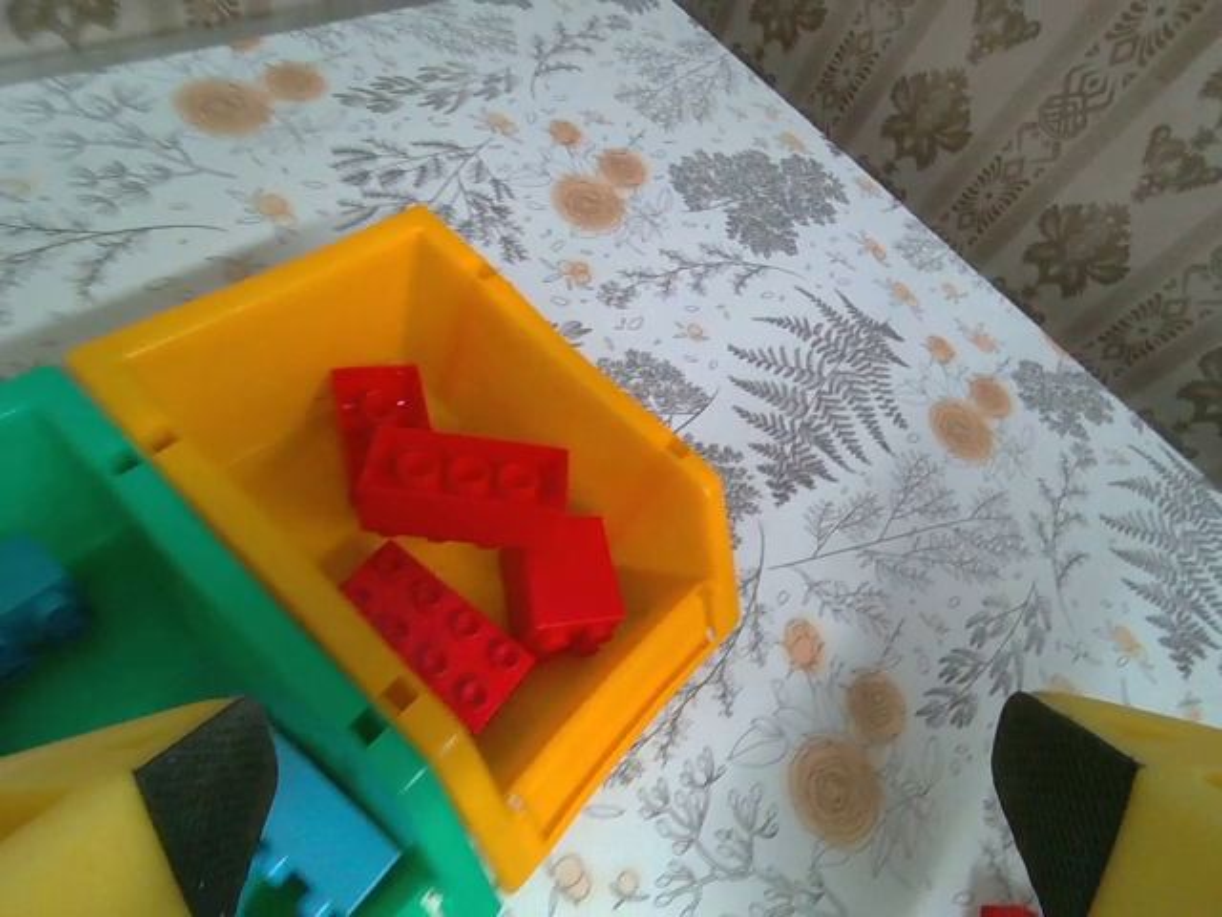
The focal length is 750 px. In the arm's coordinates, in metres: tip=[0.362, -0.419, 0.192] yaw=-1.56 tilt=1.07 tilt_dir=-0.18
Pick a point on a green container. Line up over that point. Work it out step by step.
Green container: pixel (184, 640)
Where the gripper would land: (484, 838)
Gap right in the picture ~ -0.091 m
Gap up in the picture ~ 0.058 m
Picture right, in the arm's axes = (cos(yaw), sin(yaw)) = (cos(-1.56), sin(-1.56)) = (0.011, -1.000)
Picture up, in the arm's axes = (-sin(yaw), cos(yaw)) = (1.000, 0.011)
Move = gap right * picture right + gap up * picture up = -0.091 * (0.011, -1.000) + 0.058 * (1.000, 0.011) = (0.057, 0.092) m
Goal = tip + move = (0.362, -0.419) + (0.057, 0.092) = (0.419, -0.327) m
Distance to move = sqrt(0.057**2 + 0.092**2) = 0.108 m
Already lined up (within 0.02 m)? 0.108 >= 0.02, so no
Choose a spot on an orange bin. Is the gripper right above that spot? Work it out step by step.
Orange bin: pixel (214, 383)
Where the gripper would land: (484, 838)
Gap right in the picture ~ -0.093 m
Gap up in the picture ~ 0.120 m
Picture right, in the arm's axes = (cos(yaw), sin(yaw)) = (cos(-1.56), sin(-1.56)) = (0.011, -1.000)
Picture up, in the arm's axes = (-sin(yaw), cos(yaw)) = (1.000, 0.011)
Move = gap right * picture right + gap up * picture up = -0.093 * (0.011, -1.000) + 0.120 * (1.000, 0.011) = (0.119, 0.094) m
Goal = tip + move = (0.362, -0.419) + (0.119, 0.094) = (0.481, -0.325) m
Distance to move = sqrt(0.119**2 + 0.094**2) = 0.152 m
Lined up (within 0.02 m)? 0.152 >= 0.02, so no
